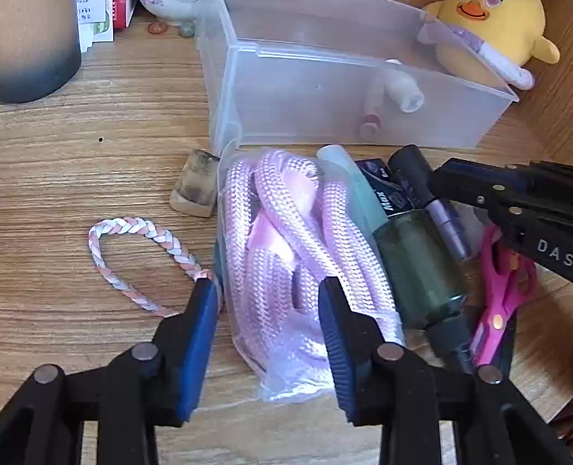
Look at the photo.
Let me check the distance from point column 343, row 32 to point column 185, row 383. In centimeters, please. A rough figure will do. roughly 35 cm
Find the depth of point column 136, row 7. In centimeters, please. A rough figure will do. Its depth is about 28 cm.
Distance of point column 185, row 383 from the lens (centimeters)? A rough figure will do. About 7 cm from the camera.
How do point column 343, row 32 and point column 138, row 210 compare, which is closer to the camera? Closer: point column 138, row 210
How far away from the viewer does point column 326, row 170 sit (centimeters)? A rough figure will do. I'd estimate 18 cm.
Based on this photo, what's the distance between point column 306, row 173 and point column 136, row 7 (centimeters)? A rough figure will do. 30 cm
